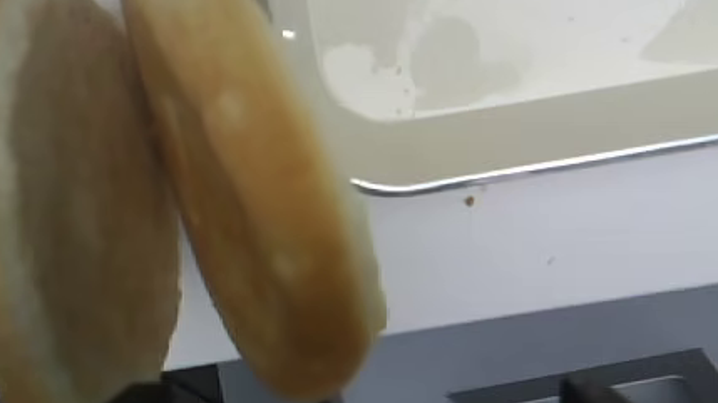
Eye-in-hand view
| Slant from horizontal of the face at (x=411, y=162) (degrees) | 72 deg |
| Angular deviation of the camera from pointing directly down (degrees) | 26 deg |
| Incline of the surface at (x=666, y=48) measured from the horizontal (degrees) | 0 deg |
